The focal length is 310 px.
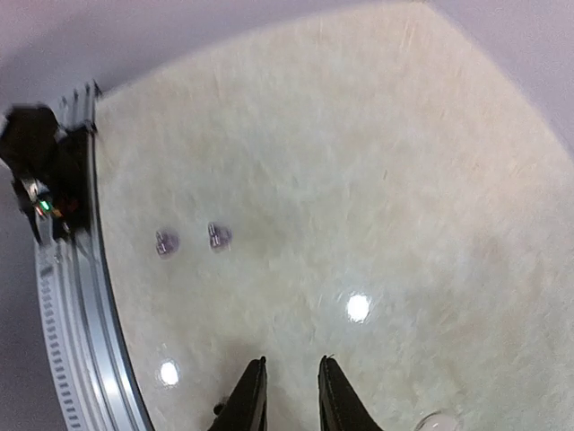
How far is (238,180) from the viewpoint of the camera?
0.37 metres

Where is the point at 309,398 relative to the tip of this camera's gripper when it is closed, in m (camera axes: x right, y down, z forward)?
(0.020, 0.132, 0.176)

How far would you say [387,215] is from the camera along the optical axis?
337 mm

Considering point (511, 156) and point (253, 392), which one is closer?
point (253, 392)

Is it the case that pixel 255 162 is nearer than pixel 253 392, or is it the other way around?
pixel 253 392

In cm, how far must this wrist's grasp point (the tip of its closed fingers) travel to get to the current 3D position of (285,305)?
21.8

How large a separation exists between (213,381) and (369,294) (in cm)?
18.7

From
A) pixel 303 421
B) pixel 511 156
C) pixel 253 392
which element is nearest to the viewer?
pixel 253 392

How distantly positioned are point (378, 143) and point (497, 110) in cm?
22.8

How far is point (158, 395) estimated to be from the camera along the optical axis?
0.28 meters

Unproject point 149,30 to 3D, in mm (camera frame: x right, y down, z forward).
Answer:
(-244, -322, 434)

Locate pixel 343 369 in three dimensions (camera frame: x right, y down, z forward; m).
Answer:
(0.056, 0.156, 0.278)

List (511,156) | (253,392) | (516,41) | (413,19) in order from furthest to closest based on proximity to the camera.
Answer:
(413,19) → (516,41) → (511,156) → (253,392)

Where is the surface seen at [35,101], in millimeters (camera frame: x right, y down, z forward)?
(-511, -227, 442)

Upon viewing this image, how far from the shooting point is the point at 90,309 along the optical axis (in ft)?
1.04

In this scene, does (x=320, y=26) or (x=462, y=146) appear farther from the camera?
(x=320, y=26)

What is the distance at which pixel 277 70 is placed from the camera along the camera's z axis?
1.429 feet

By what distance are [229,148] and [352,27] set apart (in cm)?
32.7

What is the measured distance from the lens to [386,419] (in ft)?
0.83

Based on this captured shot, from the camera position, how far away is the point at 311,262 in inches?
12.70

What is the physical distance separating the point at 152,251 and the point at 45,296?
0.19m

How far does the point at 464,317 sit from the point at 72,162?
1.776 feet

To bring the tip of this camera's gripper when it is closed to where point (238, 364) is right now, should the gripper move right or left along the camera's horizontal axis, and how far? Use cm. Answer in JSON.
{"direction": "left", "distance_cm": 5.3}

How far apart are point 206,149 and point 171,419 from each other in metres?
0.33

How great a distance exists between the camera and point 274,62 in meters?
0.44

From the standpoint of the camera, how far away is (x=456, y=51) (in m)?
0.44

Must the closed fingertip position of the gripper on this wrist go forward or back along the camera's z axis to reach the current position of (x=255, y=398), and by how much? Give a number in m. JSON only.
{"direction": "back", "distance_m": 0.022}
